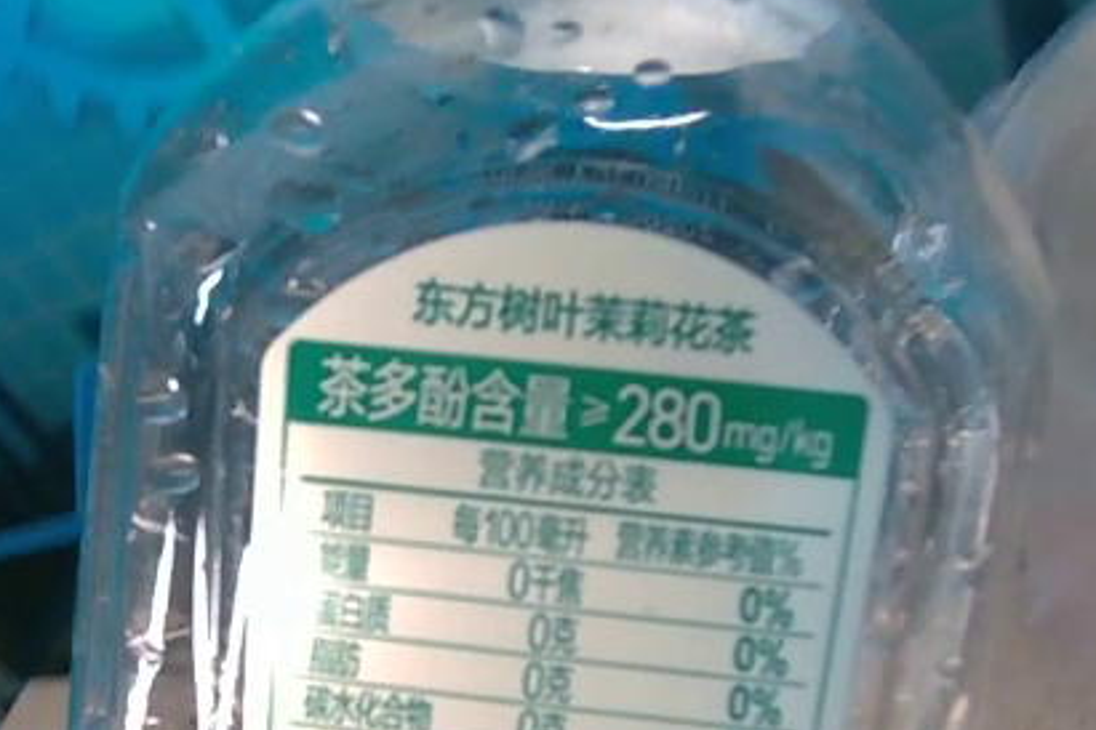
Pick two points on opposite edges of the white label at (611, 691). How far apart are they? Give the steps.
Physical size ≈ 3.5 cm
Opposite edges: (249, 683), (849, 697)
Size in the image = √((849 − 249)² + (697 − 683)²) = 600 px
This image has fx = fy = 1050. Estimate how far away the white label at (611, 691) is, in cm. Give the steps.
Distance = focal length × physical size / size in the image = 1050 × 3.5 / 600 = 6.1 cm
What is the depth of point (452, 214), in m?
0.063
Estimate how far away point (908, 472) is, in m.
0.060
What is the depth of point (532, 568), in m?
0.060
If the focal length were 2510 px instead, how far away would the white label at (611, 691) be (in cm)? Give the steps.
Distance = focal length × physical size / size in the image = 2510 × 3.5 / 600 = 14.6 cm
